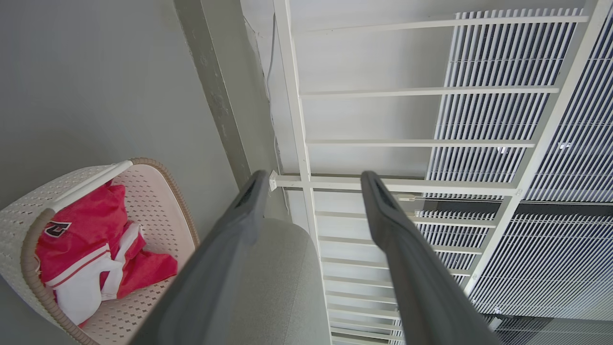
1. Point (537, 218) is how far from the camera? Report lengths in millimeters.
973 millimeters
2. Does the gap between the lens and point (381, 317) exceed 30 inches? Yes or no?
Yes
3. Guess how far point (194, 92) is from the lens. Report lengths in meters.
0.657 meters
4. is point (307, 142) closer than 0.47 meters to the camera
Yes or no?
No
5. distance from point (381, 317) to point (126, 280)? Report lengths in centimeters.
162.7 centimeters
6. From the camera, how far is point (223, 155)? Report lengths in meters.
0.800 meters
